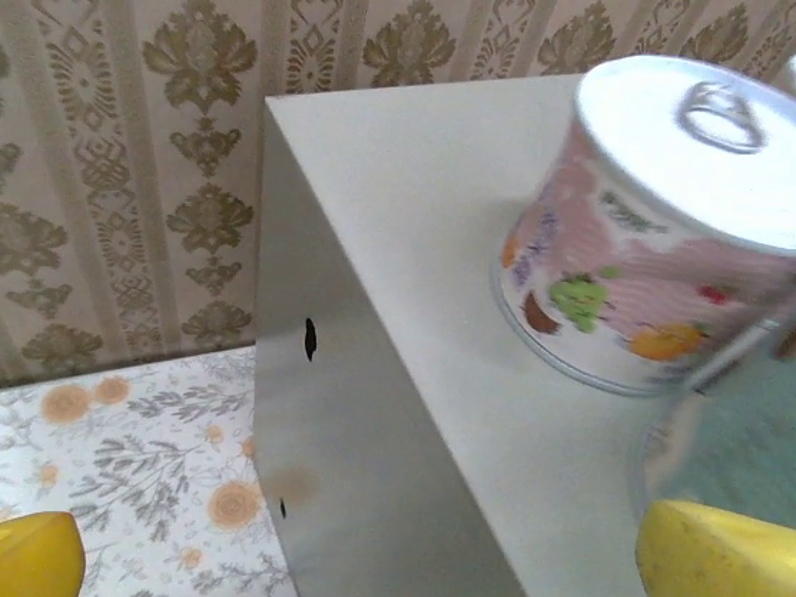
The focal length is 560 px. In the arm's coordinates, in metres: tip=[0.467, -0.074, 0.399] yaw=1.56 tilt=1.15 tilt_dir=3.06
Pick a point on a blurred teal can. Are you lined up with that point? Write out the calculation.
Blurred teal can: at (743, 431)
Going straight down, the gripper lands at: (335, 588)
Gap right in the picture: about 0.078 m
Gap up in the picture: about 0.022 m
Picture right, in the arm's axes = (cos(yaw), sin(yaw)) = (cos(1.56), sin(1.56)) = (0.011, 1.000)
Picture up, in the arm's axes = (-sin(yaw), cos(yaw)) = (-1.000, 0.011)
Move = gap right * picture right + gap up * picture up = 0.078 * (0.011, 1.000) + 0.022 * (-1.000, 0.011) = (-0.021, 0.078) m
New position = tip + move = (0.467, -0.074) + (-0.021, 0.078) = (0.446, 0.004) m
Distance to move = sqrt((-0.021)^2 + 0.078^2) = 0.081 m
Lined up (within 0.02 m)? 0.081 >= 0.02, so no
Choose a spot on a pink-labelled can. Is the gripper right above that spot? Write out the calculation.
Pink-labelled can: at (659, 229)
Going straight down, the gripper lands at: (335, 588)
Gap right in the picture: about 0.063 m
Gap up in the picture: about 0.060 m
Picture right, in the arm's axes = (cos(yaw), sin(yaw)) = (cos(1.56), sin(1.56)) = (0.011, 1.000)
Picture up, in the arm's axes = (-sin(yaw), cos(yaw)) = (-1.000, 0.011)
Move = gap right * picture right + gap up * picture up = 0.063 * (0.011, 1.000) + 0.060 * (-1.000, 0.011) = (-0.059, 0.064) m
New position = tip + move = (0.467, -0.074) + (-0.059, 0.064) = (0.408, -0.010) m
Distance to move = sqrt((-0.059)^2 + 0.064^2) = 0.087 m
Lined up (within 0.02 m)? 0.087 >= 0.02, so no
